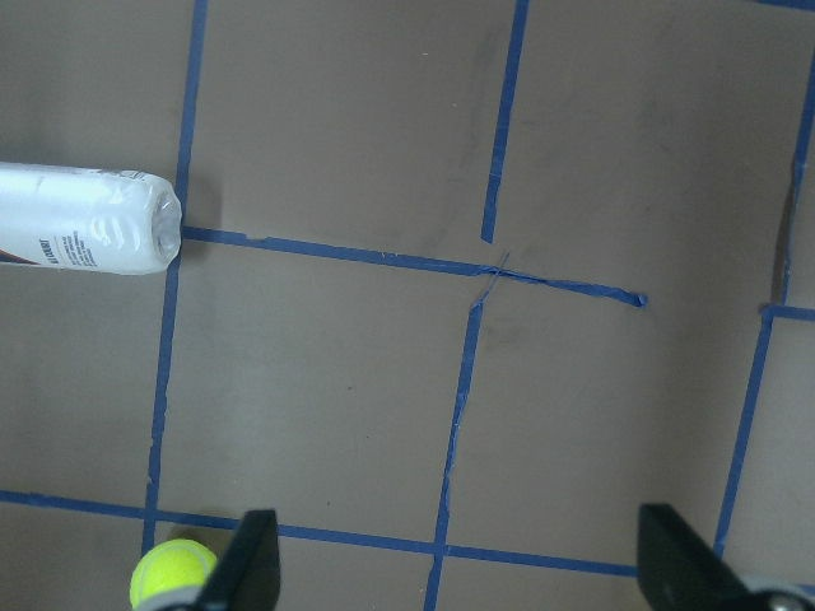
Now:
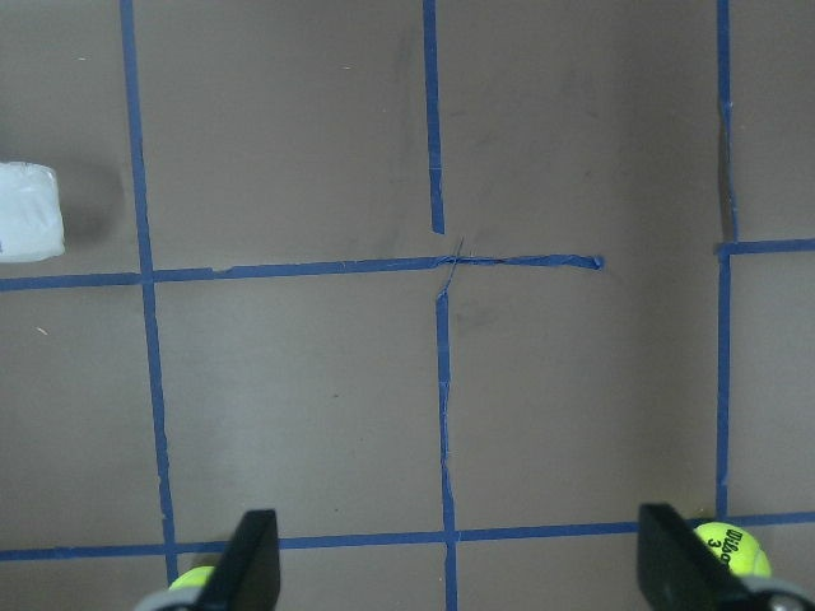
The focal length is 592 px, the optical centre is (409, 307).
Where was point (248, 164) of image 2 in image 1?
[304, 134]
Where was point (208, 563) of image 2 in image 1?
[189, 536]
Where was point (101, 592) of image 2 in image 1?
[70, 546]
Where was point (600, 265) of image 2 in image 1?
[643, 303]
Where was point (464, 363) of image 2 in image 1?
[486, 378]
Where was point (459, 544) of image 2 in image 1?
[446, 558]
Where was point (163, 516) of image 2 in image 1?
[149, 480]
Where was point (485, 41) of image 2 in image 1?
[572, 53]
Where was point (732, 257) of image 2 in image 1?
[776, 320]
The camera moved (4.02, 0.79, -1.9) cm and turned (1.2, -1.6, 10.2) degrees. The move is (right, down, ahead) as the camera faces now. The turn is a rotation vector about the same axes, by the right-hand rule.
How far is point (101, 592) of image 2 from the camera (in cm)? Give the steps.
Same point in image 1: (70, 546)
Lens distortion: small
With the camera's turn undone = (70, 546) rotated by (-1.2, 1.6, -10.2) degrees = (137, 612)
Parallax in x = 137 - 101 = 36 px
Pixels from centre = 137 - 409 = -272 px
Depth = (focal length * move right - pixels from centre * move ahead) / parallax = (592 * 4.02 - (-272) * (-1.9)) / 36 = (2379.84 - 516.8) / 36 = 1863.04 / 36 = 51.8 cm
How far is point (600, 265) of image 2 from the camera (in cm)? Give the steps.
Same point in image 1: (643, 303)
Lens distortion: small
With the camera's turn undone = (643, 303) rotated by (-1.2, 1.6, -10.2) degrees = (659, 272)
Parallax in x = 659 - 600 = 59 px
Pixels from centre = 659 - 409 = 250 px
Depth = (focal length * move right - pixels from centre * move ahead) / parallax = (592 * 4.02 - 250 * (-1.9)) / 59 = (2379.84 - (-475)) / 59 = 2854.84 / 59 = 48.4 cm
